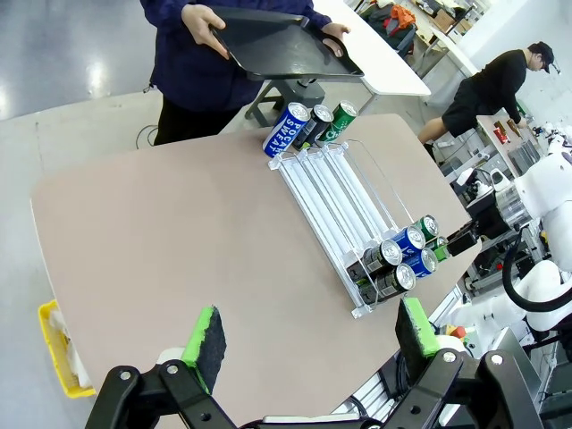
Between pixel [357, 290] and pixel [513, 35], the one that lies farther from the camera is pixel [513, 35].
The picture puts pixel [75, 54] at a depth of 1628 millimetres.
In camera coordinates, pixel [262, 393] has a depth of 477 millimetres.
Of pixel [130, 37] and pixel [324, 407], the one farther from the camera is pixel [130, 37].
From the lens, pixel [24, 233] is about 1095 millimetres away.
